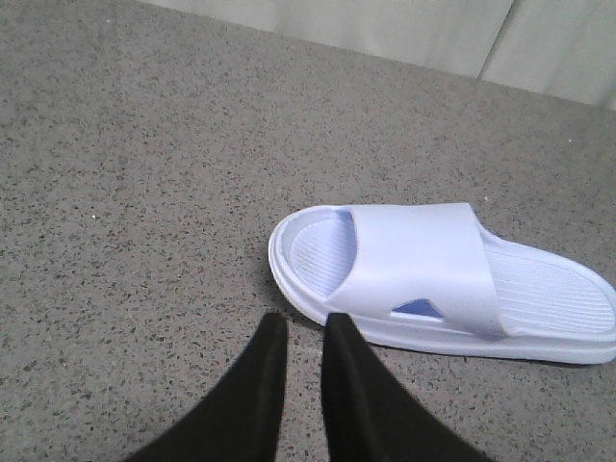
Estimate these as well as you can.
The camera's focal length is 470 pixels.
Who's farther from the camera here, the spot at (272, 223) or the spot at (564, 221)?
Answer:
The spot at (564, 221)
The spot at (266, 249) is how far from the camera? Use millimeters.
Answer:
314 mm
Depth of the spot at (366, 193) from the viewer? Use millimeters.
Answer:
380 mm
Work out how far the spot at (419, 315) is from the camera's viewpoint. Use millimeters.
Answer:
269 mm
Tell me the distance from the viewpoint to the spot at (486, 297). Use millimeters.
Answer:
258 mm
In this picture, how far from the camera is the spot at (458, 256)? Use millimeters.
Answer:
274 mm
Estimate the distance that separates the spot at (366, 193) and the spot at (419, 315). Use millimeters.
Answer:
134 mm
